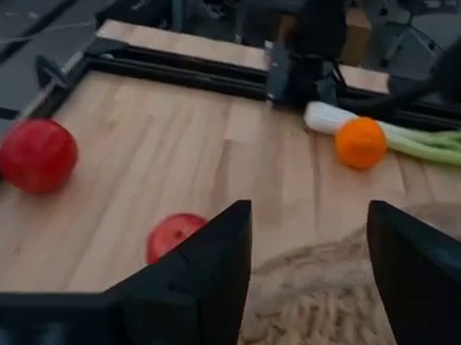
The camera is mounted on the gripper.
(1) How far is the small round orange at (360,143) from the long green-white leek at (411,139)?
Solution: 119 millimeters
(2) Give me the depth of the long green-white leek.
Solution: 641 millimeters
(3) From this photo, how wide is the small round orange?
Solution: 76 millimeters
